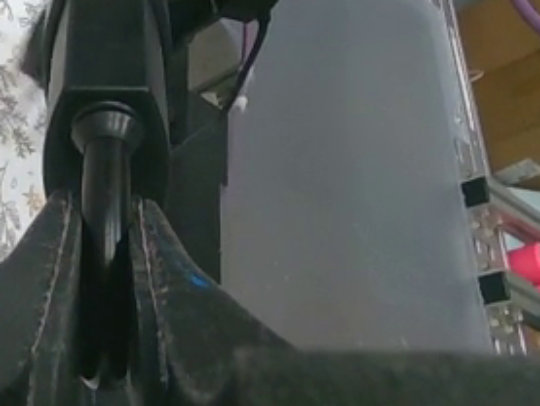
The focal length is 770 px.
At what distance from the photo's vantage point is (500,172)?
2294 mm

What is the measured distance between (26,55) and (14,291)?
38.7 centimetres

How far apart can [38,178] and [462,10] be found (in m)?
2.265

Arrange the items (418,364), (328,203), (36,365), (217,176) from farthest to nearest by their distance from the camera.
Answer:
(328,203) → (217,176) → (36,365) → (418,364)

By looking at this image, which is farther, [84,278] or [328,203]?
[328,203]

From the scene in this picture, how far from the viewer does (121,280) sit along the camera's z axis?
12.2 centimetres

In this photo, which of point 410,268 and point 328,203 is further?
point 410,268

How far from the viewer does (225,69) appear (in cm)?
60.4

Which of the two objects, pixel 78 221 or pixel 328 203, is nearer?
pixel 78 221

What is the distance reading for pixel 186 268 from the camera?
106mm

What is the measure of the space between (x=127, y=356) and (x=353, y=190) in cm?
59.5

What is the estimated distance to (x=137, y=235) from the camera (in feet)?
0.392

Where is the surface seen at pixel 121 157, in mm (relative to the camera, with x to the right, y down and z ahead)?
(-26, -8, 132)

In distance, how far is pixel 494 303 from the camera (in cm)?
83.5

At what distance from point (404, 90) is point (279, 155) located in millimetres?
276

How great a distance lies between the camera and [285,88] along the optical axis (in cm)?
67.3

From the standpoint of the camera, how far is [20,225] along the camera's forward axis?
0.410 metres

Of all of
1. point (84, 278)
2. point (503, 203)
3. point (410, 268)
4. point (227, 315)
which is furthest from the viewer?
point (503, 203)

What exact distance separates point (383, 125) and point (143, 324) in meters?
0.715

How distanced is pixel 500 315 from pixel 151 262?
2.547 feet

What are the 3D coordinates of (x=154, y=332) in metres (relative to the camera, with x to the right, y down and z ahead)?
(-0.013, 0.014, 0.085)

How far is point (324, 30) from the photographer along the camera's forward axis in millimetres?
762

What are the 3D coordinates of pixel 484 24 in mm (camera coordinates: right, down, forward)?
(631, -538, 2407)
